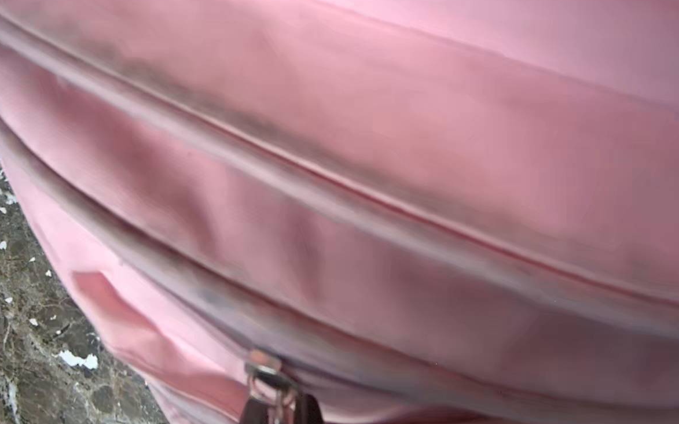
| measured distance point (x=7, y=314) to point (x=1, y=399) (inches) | 2.2 |
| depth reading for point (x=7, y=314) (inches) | 9.4 |
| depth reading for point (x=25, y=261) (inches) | 9.2 |
